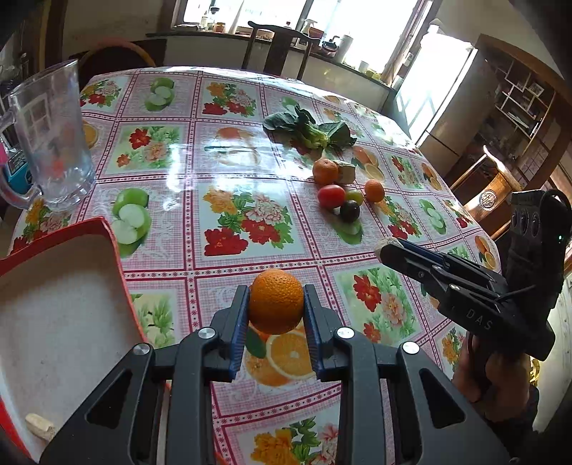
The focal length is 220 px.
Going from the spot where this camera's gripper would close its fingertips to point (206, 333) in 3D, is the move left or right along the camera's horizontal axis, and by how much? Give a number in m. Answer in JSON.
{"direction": "left", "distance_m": 0.027}

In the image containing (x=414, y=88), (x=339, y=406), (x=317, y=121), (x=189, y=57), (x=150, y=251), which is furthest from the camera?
(x=414, y=88)

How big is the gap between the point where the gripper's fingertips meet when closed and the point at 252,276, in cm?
6.2

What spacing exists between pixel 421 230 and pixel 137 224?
411 mm

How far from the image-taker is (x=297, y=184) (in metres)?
0.280

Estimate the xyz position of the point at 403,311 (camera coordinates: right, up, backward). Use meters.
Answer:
(0.149, -0.089, -0.212)

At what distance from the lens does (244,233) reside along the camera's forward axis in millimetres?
213

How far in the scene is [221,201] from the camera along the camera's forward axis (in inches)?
9.00

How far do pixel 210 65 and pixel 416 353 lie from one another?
1620mm

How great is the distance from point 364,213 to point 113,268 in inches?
12.01

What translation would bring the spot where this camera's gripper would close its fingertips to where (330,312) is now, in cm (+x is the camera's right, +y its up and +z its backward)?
(2.6, -0.1, 3.7)

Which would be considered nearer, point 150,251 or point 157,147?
point 150,251

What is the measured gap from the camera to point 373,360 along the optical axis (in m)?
0.061

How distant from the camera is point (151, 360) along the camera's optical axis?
0.199ft

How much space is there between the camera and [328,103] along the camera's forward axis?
0.441 metres

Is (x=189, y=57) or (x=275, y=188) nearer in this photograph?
(x=275, y=188)

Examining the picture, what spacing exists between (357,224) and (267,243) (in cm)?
13.2

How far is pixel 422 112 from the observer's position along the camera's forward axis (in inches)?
44.65

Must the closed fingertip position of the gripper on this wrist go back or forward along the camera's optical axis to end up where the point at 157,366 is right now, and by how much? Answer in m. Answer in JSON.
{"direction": "back", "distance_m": 0.069}

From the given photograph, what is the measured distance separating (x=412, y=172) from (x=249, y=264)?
1.487 feet

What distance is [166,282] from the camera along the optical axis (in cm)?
16.3

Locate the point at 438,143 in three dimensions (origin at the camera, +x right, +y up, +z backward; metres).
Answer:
(1.190, 0.662, -1.169)

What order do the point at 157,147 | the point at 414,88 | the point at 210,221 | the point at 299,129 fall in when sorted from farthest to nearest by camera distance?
the point at 414,88
the point at 299,129
the point at 157,147
the point at 210,221

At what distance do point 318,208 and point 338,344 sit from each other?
210 mm

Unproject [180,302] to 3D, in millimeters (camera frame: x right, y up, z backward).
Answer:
(-75, -54, -157)

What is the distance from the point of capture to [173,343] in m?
0.137

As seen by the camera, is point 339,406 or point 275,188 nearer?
point 339,406
